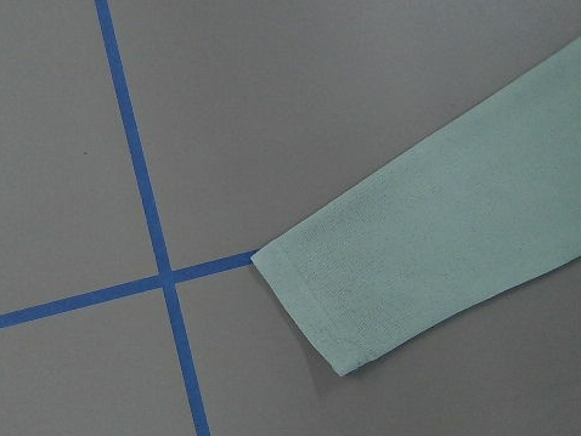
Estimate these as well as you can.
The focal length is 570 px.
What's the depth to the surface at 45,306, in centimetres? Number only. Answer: 42.8
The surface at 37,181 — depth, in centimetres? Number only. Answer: 44.0
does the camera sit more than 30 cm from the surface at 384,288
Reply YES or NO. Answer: YES
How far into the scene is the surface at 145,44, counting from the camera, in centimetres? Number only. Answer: 45.9
